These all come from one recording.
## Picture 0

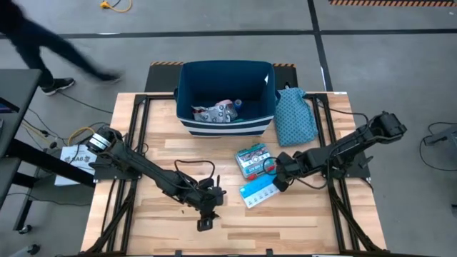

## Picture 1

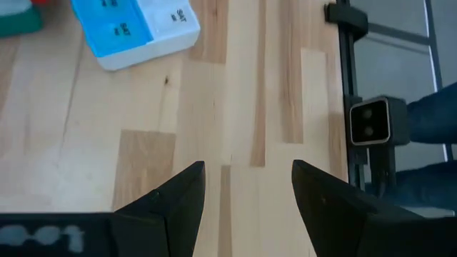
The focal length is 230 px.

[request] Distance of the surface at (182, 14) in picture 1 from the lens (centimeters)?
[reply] 19.5 cm
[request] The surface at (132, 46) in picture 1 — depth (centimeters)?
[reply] 18.2 cm
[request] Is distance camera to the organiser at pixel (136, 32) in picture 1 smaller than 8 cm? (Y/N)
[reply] N
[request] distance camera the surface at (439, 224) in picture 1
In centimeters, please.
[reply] 4.0 cm
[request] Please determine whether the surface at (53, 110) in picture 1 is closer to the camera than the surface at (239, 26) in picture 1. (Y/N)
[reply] Y
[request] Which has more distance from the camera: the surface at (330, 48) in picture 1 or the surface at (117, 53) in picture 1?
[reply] the surface at (330, 48) in picture 1
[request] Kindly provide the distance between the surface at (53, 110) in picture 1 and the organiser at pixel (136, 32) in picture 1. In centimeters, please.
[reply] 9.4 cm
